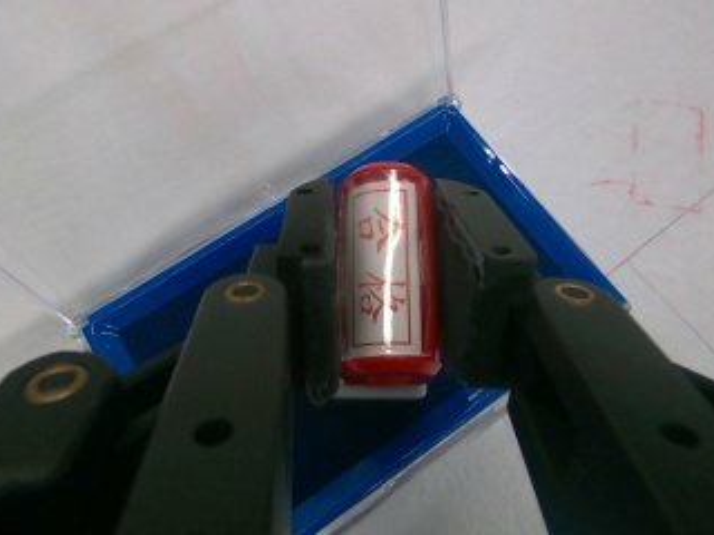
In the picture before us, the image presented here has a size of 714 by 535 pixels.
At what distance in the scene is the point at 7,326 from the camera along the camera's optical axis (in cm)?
15.3

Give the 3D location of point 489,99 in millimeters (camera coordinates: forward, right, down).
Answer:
(179, 49, -62)

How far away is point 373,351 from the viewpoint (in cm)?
9.7

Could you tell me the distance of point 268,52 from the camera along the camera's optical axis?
18.7 cm

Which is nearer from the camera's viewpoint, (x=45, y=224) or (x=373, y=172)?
(x=373, y=172)

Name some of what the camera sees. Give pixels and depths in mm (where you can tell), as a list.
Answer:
- blue tray (503,188): 151 mm
- clear lid (155,123)
- red stamp (387,268): 101 mm

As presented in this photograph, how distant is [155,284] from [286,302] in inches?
2.96

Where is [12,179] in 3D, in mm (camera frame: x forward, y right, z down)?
(170, -124, -32)

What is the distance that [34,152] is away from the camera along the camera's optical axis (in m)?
0.17

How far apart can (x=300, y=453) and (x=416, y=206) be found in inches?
2.81

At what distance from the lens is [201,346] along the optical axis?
0.07 metres

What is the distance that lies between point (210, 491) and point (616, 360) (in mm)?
53

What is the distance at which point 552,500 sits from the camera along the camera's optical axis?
0.234 ft

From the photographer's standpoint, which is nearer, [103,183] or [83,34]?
[103,183]

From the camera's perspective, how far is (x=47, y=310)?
0.506 feet

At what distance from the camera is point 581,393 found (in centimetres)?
6.2

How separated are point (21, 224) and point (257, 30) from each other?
114mm

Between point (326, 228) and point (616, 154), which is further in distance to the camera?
point (616, 154)
